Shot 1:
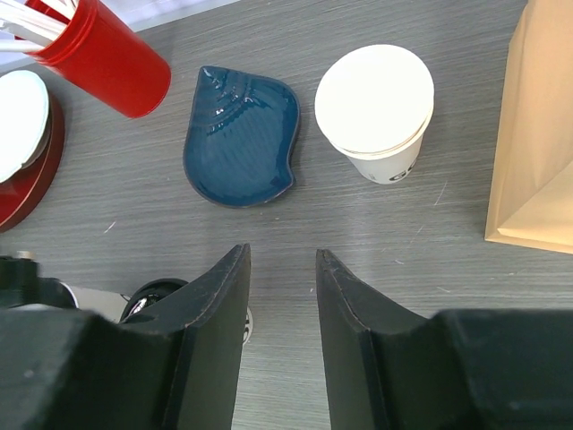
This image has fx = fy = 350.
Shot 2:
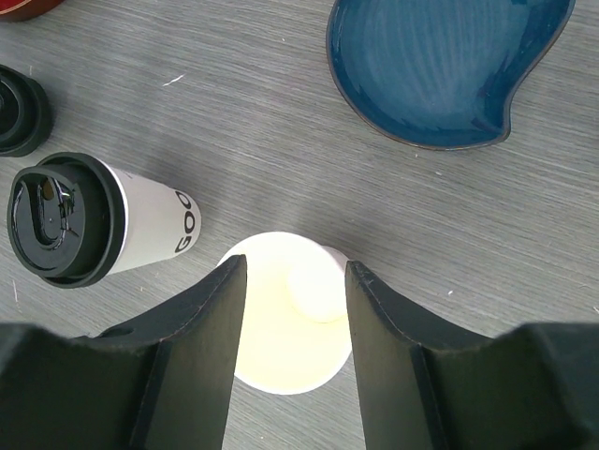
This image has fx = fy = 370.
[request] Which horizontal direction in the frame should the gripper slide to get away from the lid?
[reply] right
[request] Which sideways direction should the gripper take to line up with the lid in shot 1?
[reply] right
